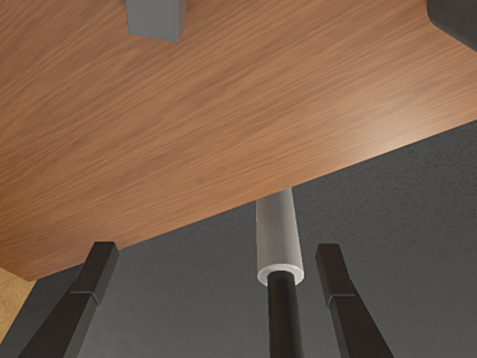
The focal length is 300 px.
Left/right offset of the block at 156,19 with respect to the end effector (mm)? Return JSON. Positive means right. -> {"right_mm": -62}
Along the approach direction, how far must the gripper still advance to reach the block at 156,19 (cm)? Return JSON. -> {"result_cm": 20.1}
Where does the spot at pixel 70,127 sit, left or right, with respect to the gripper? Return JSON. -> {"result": "left"}
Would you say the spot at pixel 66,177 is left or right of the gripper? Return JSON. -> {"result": "left"}
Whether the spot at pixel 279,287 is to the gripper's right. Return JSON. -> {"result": true}
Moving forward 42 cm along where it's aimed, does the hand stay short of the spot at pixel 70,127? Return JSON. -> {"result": false}
